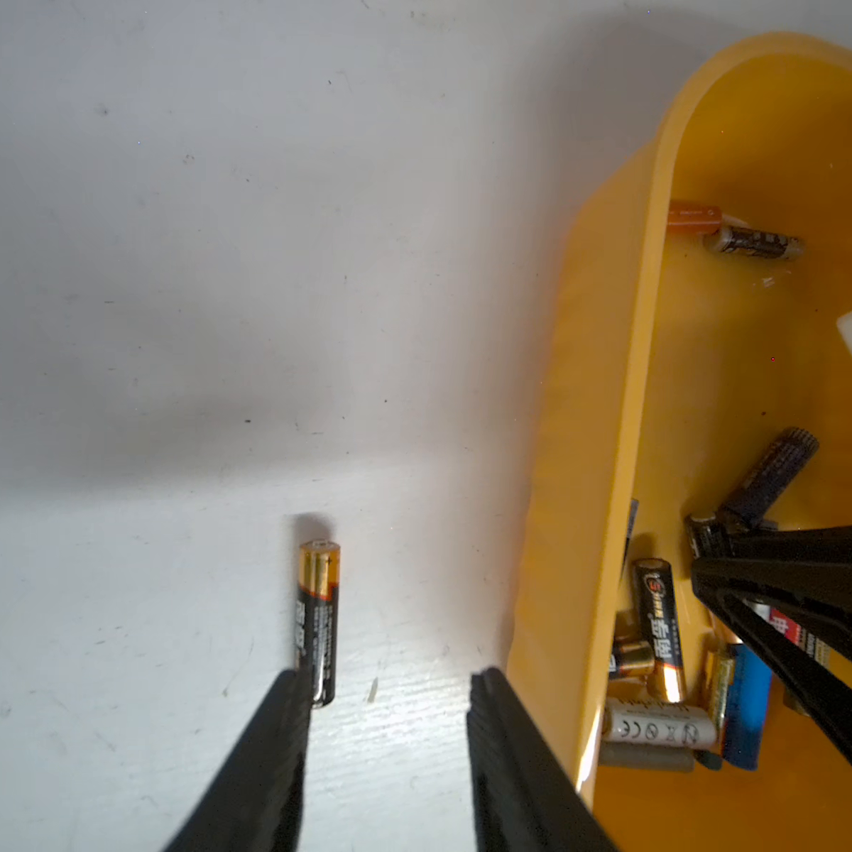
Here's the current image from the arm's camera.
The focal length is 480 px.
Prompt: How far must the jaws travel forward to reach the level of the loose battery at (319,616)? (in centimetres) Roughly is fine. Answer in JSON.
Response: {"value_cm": 5}

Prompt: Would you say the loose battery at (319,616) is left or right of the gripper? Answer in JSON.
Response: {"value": "left"}

